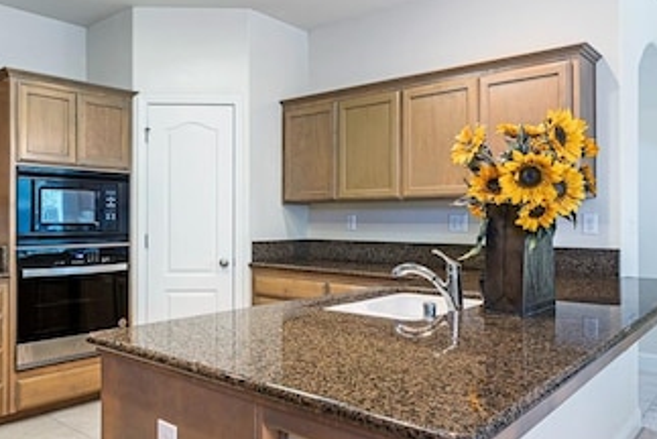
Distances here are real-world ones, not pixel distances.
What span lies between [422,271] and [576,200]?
523 millimetres

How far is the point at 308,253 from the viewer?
15.3 feet

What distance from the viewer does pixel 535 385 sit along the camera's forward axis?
1124 mm

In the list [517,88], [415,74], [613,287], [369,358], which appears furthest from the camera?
[415,74]

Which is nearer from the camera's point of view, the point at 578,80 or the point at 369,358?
the point at 369,358

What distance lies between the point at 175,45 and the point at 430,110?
74.2 inches

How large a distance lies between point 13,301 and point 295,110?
2342mm

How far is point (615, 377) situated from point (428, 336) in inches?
79.1

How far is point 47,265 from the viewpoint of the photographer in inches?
139

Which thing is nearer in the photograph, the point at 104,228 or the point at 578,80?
the point at 578,80

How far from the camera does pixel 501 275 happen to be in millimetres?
1955

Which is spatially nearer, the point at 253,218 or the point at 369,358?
the point at 369,358

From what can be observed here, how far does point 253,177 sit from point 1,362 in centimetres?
205

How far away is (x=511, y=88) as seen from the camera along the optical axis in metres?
3.35

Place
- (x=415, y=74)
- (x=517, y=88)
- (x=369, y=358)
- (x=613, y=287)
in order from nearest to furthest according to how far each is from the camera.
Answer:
(x=369, y=358)
(x=613, y=287)
(x=517, y=88)
(x=415, y=74)

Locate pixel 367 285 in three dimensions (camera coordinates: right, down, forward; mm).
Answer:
(230, 415, 3642)

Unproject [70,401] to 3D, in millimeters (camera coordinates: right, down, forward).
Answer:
(-1714, 1204, 3686)

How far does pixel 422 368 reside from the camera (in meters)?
1.24

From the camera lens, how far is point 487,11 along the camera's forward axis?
3.75 m

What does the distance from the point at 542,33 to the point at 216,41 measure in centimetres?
218

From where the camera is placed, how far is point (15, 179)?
340 centimetres

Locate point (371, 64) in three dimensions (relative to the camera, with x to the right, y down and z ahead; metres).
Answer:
(0.30, -1.15, 4.33)

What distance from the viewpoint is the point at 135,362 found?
1.44 metres
